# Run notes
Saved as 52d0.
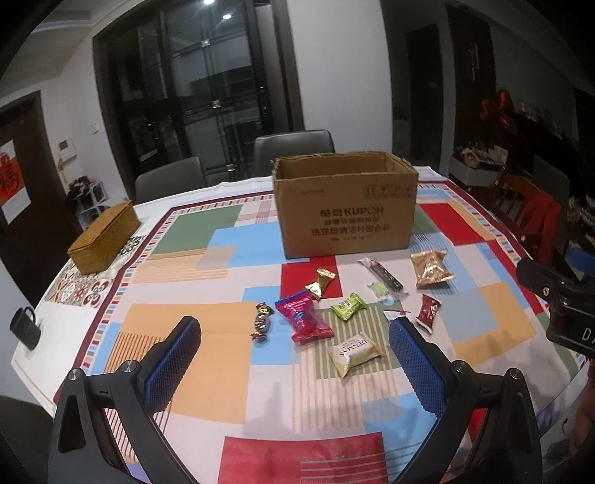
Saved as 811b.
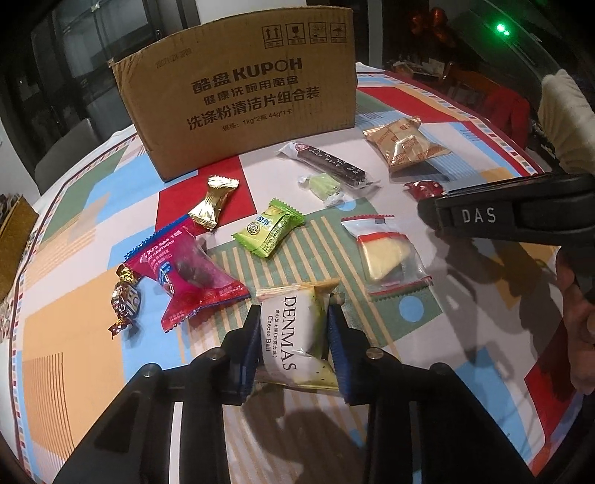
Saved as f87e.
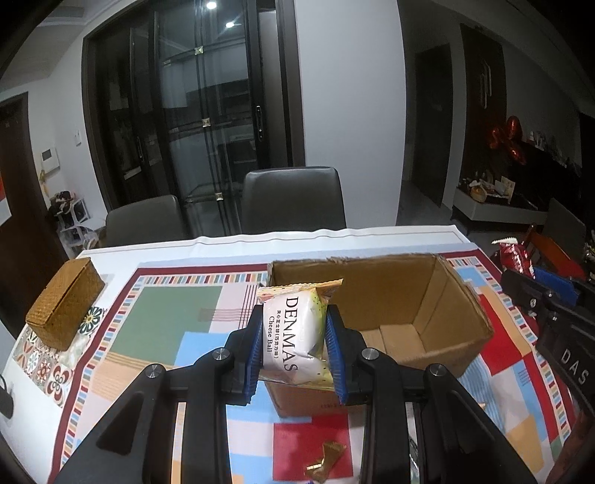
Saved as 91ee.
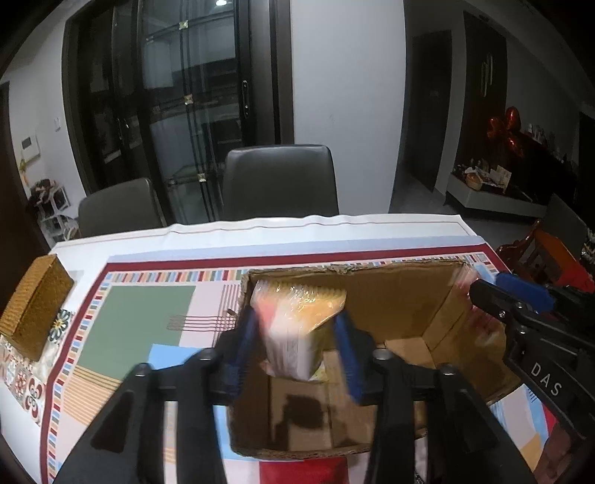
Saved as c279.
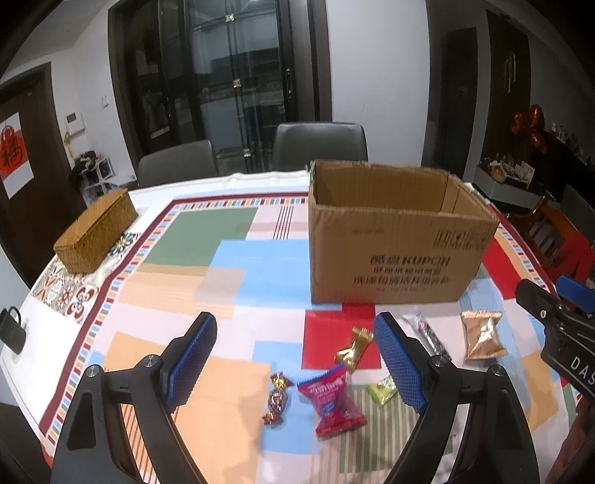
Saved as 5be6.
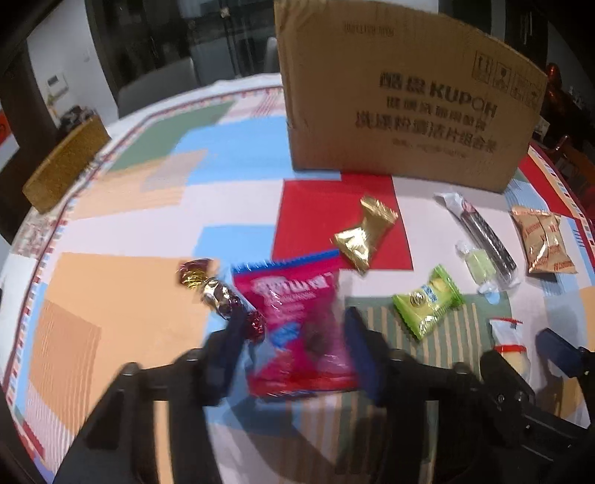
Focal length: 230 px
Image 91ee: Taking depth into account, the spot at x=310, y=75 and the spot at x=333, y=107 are 20.4 cm apart.
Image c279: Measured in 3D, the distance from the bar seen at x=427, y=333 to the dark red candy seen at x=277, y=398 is 19.8 cm.
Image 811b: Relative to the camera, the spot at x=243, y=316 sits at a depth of 13.2 cm.
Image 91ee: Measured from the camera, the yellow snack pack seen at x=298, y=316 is 10.2 cm away.
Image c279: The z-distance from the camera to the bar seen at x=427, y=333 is 24.5 cm.
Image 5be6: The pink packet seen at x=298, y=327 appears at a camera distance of 9.7 cm.
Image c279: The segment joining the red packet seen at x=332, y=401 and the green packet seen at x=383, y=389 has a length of 6.4 cm.
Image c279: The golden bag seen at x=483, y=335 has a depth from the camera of 20.8 cm.
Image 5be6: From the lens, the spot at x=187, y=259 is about 15.9 cm away.
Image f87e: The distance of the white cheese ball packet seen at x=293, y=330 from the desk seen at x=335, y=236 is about 53.0 cm.
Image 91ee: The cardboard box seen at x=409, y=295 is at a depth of 22.1 cm.
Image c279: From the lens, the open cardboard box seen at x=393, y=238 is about 22.0 cm away.
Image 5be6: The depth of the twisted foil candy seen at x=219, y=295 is 13.0 cm.
